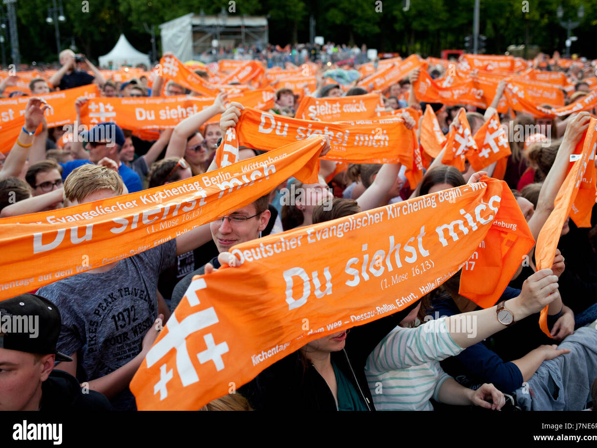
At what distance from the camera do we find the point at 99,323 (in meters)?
2.76

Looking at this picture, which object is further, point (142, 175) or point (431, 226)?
point (142, 175)

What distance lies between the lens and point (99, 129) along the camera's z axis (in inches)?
215

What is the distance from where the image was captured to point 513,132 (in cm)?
659

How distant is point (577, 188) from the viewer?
3.35m

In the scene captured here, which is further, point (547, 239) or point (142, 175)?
point (142, 175)

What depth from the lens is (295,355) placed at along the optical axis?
8.00 ft

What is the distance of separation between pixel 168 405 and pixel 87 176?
172 cm

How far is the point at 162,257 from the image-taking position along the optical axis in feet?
10.8

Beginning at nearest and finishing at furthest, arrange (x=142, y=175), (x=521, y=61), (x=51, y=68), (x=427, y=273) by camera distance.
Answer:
(x=427, y=273) < (x=142, y=175) < (x=521, y=61) < (x=51, y=68)

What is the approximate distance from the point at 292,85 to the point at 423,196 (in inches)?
426

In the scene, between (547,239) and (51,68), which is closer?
(547,239)

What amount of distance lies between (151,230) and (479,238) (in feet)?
5.39

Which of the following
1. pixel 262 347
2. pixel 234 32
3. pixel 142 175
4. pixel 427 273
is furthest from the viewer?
pixel 234 32

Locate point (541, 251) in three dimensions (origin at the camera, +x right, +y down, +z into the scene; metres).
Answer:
(1.28, 0.15, 2.99)

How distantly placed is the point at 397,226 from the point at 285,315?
0.75 meters

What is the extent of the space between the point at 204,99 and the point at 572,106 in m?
5.31

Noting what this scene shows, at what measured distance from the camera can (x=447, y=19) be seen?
4976 centimetres

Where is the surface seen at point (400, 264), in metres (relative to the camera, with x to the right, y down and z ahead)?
(0.46, 0.18, 2.57)

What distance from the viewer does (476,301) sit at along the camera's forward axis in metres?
3.06

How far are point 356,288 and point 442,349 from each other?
53 centimetres

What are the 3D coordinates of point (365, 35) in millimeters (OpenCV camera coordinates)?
(6411, -17985, 54406)

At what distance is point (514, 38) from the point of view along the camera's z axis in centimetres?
5298
